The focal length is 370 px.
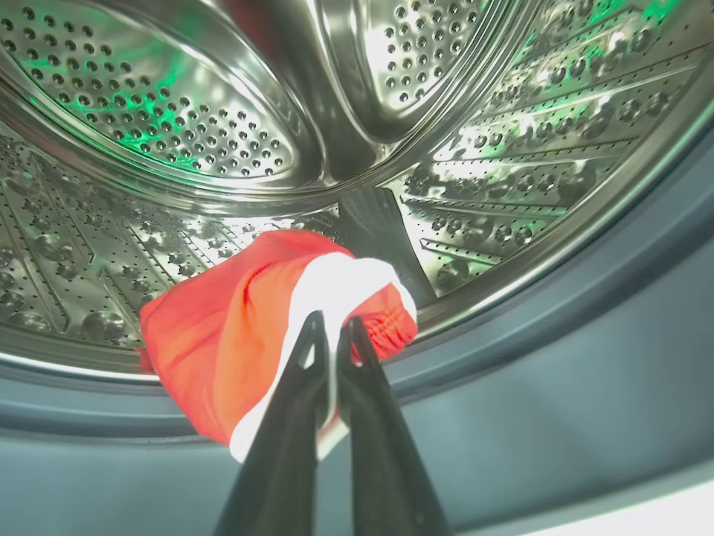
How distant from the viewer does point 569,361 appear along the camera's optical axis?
0.424ft

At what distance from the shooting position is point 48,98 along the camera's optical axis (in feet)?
0.999

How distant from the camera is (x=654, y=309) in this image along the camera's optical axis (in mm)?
113

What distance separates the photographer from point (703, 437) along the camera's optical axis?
98mm

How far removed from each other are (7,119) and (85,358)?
0.875 ft

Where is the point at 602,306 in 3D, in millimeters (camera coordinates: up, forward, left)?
(-13, 126, -82)

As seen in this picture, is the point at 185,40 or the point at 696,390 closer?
the point at 696,390

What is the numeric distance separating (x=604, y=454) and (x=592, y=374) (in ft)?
0.078

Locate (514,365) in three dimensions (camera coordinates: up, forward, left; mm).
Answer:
(-38, 144, -61)

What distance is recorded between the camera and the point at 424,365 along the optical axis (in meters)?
0.172

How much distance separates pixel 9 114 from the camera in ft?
0.927

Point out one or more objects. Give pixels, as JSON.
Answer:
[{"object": "red garment", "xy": [214, 342]}, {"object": "perforated steel drum", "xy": [154, 126]}, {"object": "grey rubber ring", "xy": [601, 349]}]

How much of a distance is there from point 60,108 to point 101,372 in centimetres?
29.2

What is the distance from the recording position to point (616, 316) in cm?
12.1

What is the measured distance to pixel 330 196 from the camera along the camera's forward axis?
0.408 m

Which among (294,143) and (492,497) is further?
(294,143)

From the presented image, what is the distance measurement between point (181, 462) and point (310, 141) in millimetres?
316

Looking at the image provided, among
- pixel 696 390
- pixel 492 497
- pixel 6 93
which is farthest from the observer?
pixel 6 93
